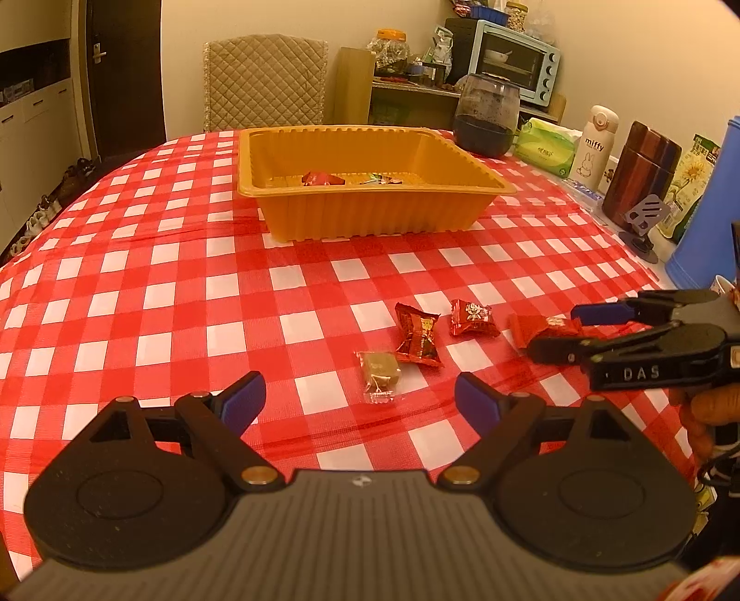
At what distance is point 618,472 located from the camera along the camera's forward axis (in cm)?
4.9

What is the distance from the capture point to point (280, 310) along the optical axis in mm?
257

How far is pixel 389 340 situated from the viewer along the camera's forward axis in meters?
0.248

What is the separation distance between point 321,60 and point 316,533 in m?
1.305

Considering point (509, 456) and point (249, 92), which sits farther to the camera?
point (249, 92)

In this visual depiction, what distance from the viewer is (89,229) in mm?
307

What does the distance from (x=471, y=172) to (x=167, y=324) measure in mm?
360

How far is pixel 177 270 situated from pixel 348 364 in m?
0.176

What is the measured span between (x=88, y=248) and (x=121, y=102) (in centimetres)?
299.4

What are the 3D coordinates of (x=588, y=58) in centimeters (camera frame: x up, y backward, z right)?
(96.2, -93.4, 93.6)

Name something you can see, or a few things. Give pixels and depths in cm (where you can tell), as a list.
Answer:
- dark glass jar [485,118]
- red-and-white checked tablecloth [185,286]: 26.3 cm
- orange tray [370,212]: 31.4 cm

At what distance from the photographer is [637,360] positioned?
13.0cm

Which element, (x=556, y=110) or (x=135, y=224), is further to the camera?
(x=556, y=110)

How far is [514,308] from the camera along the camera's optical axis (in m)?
0.290

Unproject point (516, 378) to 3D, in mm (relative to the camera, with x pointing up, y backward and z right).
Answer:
(-64, -229, 114)

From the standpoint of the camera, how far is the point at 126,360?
0.202 meters

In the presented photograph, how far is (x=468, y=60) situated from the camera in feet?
3.506

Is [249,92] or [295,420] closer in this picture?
[295,420]
